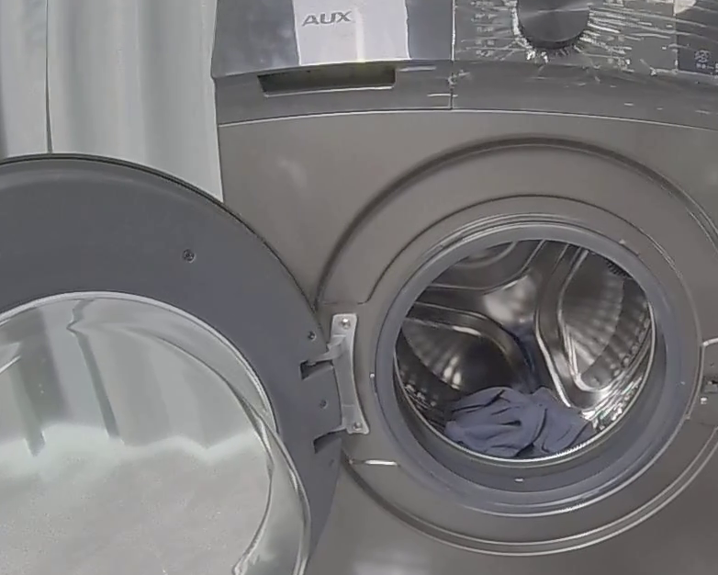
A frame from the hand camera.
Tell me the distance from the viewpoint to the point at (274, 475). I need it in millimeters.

It's 343 mm away.

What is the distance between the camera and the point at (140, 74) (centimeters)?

The camera is 102.2 cm from the point at (140, 74).

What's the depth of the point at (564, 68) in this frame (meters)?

Its depth is about 0.361 m.

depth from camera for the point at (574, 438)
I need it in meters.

Its depth is about 0.541 m.

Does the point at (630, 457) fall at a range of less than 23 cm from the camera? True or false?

False.

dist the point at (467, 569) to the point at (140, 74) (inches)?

About 44.9 in, straight-line.

